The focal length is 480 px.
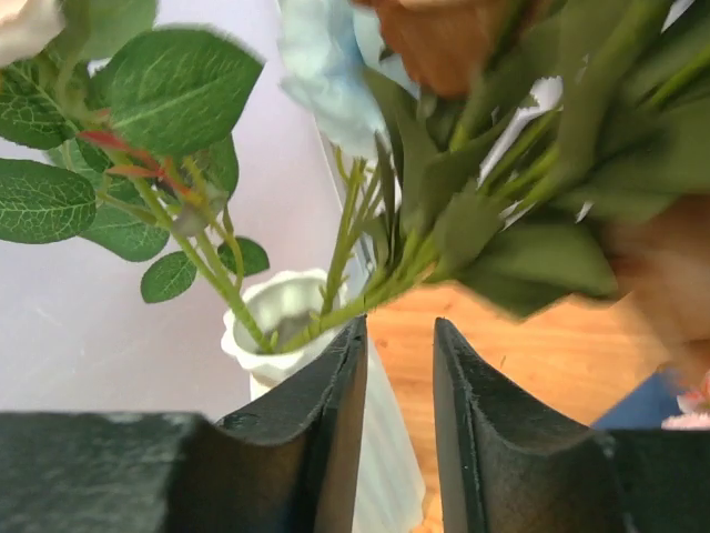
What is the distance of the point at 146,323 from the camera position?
1.208 ft

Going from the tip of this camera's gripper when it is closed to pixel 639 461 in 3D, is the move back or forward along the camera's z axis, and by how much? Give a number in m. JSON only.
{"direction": "back", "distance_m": 0.119}

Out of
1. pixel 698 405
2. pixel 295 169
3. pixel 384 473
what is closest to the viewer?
pixel 384 473

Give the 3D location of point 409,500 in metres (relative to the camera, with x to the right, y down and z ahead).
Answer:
(0.042, 0.178, 0.359)

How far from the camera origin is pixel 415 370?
50.3cm

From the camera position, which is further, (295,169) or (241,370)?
(295,169)

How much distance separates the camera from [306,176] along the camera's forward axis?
548 mm

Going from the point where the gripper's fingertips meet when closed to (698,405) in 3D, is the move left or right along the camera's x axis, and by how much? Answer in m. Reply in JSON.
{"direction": "right", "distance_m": 0.255}

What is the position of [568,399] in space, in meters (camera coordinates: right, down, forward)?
(0.201, 0.125, 0.430)

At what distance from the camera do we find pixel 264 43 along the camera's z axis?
18.67 inches

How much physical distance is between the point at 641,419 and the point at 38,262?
1.535 ft

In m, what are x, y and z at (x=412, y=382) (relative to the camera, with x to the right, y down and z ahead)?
(0.060, 0.120, 0.493)

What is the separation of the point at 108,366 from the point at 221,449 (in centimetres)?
34.5

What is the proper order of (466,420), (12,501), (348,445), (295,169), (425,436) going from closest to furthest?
1. (12,501)
2. (466,420)
3. (348,445)
4. (425,436)
5. (295,169)

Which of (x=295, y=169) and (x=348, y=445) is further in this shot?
(x=295, y=169)

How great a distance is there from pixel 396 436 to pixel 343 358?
23.3 cm

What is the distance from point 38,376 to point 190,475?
1.068 feet

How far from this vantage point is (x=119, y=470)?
33 mm

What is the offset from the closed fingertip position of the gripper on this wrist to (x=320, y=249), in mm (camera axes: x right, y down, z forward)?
(-53, -39, 419)

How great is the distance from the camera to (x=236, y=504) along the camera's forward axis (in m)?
0.044

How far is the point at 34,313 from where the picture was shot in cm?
30.0

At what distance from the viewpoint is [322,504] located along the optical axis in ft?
0.222

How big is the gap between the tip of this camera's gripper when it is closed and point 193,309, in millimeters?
297

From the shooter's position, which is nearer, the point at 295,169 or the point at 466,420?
the point at 466,420

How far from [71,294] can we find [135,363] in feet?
0.232

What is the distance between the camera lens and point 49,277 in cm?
30.5

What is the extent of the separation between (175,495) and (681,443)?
3.5 cm
